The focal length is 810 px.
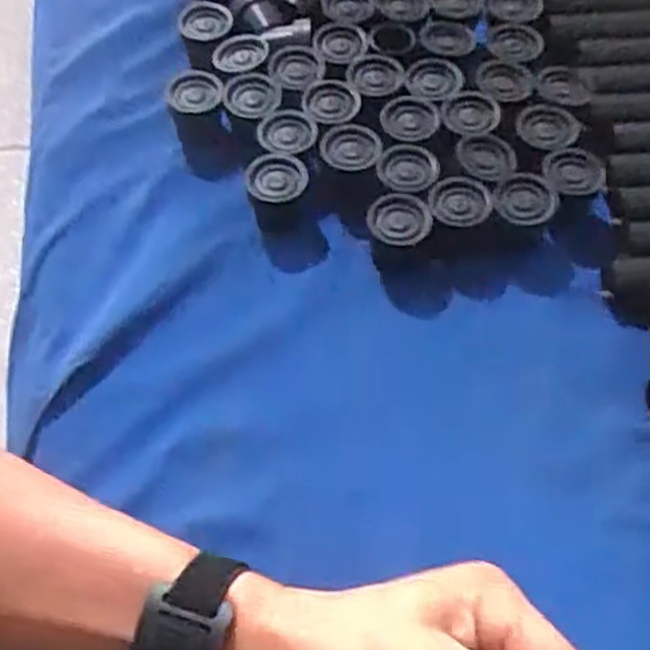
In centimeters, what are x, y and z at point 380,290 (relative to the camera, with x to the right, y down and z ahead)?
(3.1, -1.9, 46.5)

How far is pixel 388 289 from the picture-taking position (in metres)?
0.46

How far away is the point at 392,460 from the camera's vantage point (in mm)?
419

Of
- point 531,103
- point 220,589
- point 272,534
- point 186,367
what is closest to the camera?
point 220,589

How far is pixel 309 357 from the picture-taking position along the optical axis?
0.45 meters

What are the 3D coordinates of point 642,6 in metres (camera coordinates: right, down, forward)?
(0.214, -0.214, 0.568)

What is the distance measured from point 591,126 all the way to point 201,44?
0.25 meters

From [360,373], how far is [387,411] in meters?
0.03

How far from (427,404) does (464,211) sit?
4.34 inches

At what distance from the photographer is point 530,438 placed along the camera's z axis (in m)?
0.43

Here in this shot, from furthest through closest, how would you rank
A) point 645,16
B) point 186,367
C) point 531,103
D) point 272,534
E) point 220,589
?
point 645,16 → point 531,103 → point 186,367 → point 272,534 → point 220,589

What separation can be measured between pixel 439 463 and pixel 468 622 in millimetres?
140

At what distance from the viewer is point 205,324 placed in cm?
45.1

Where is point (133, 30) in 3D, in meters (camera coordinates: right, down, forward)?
(-0.129, -0.198, 0.555)

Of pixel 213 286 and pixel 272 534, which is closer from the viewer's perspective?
pixel 272 534

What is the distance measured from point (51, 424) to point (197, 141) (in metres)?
0.20

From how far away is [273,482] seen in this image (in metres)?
0.41

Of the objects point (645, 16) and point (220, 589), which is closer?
point (220, 589)

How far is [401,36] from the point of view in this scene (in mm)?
521

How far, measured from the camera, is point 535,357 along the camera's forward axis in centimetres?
44.5

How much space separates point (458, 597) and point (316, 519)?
0.400ft

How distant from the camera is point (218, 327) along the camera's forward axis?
0.45 metres
